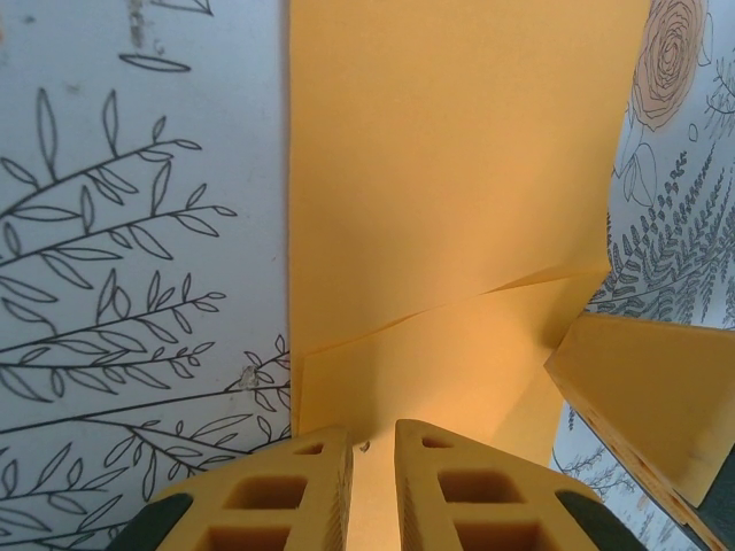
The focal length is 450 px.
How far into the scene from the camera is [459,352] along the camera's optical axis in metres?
0.106

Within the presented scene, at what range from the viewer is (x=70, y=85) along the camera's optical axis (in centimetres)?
5.1

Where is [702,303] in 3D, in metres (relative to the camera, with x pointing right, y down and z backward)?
(0.152, 0.013, -0.201)

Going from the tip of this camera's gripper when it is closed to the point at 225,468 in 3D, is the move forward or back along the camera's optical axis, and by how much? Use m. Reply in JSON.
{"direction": "back", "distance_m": 0.022}

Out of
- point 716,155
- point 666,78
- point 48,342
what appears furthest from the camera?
point 716,155

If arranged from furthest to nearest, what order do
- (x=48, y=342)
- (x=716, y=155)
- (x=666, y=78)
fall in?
(x=716, y=155), (x=666, y=78), (x=48, y=342)

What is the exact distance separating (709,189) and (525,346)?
0.109m

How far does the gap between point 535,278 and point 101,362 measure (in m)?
0.097

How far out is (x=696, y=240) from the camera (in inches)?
6.87

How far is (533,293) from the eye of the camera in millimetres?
116

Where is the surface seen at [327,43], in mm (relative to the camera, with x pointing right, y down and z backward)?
(-5, -34, -67)

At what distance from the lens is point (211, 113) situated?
2.38 inches

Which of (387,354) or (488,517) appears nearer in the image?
(488,517)

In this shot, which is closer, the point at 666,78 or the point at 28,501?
the point at 28,501

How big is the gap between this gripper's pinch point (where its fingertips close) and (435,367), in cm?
2.2

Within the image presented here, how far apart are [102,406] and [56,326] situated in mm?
14

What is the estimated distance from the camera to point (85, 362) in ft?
0.198

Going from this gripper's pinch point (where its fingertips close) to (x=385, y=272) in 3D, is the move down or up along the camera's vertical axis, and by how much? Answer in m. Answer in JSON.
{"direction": "up", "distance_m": 0.035}

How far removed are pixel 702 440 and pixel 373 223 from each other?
7.4 cm

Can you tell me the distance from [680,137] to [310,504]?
0.153 m

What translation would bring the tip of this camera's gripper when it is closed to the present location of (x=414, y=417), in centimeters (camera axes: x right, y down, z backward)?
(1.0, -0.2, -1.0)

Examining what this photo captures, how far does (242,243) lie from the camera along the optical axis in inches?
2.69

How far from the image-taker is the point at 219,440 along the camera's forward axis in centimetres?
7.6

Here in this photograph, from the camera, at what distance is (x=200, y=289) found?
0.067 meters

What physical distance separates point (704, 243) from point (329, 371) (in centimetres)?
17.6

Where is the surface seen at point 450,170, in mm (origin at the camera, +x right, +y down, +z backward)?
(17, -20, -88)

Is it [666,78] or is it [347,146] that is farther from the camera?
[666,78]
